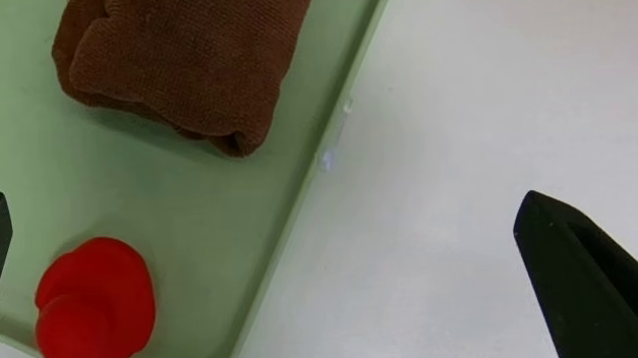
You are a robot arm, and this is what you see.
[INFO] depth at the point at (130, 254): 237 millimeters
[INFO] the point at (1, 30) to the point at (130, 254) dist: 113 millimeters
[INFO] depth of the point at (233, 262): 257 millimeters
